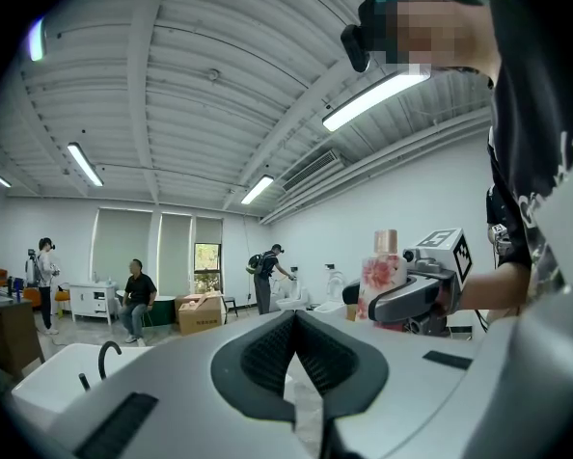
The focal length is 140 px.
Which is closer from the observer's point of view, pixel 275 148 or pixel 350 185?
pixel 275 148

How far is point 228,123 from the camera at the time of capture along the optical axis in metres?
1.67

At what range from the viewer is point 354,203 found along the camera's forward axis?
266.2cm

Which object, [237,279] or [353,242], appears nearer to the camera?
[353,242]

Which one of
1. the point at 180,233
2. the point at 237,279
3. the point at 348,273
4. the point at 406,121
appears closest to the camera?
the point at 406,121

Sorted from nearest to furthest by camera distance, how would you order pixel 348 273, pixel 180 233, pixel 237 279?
pixel 348 273, pixel 180 233, pixel 237 279

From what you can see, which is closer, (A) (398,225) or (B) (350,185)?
(A) (398,225)

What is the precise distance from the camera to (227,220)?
14.251ft

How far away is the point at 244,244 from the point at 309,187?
2.67 metres

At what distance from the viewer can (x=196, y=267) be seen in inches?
142.72

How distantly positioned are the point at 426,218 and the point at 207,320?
399.8 centimetres

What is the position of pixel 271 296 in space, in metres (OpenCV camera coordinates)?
(-0.387, 1.699, 3.462)

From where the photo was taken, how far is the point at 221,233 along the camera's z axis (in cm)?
417.9

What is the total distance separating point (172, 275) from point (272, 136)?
3.91 metres

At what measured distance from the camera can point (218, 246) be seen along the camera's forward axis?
13.435 feet

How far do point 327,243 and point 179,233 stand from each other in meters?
3.81

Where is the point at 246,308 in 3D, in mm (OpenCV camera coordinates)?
(-1198, 2315, 3892)

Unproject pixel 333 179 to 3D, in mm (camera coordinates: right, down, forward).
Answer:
(845, -912, 2512)

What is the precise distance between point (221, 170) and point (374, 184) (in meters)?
2.90

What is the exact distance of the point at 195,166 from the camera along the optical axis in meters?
2.38

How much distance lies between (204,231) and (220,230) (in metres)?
0.48

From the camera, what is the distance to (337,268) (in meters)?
2.80

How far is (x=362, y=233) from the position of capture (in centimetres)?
247.5
